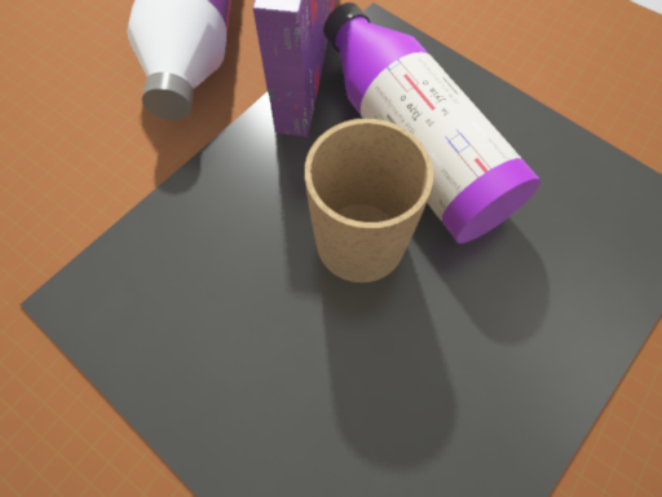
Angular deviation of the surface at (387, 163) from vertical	2 deg
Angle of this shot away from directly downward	24 deg
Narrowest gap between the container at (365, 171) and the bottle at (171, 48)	0.105 m
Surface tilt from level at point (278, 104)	90 deg
